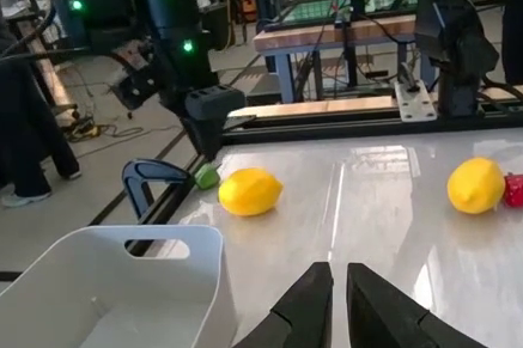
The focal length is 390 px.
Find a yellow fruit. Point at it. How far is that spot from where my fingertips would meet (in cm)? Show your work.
Where the fingertips would meet: at (342, 283), depth ~ 11.0 cm
Yellow fruit: at (475, 182), depth ~ 36.3 cm
Forward = object depth - fingertip depth = 36.3 - 11.0 = 25.3 cm
Right of the fingertips ~ 14.8 cm
Down from the fingertips ~ -5.0 cm
Straight-line distance = sqrt(forward**2 + right**2 + down**2) = sqrt(25.3**2 + 14.8**2 + (-5.0)**2) = 29.7 cm
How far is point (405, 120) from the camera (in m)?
0.560
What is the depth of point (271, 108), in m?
0.727
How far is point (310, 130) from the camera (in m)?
0.587
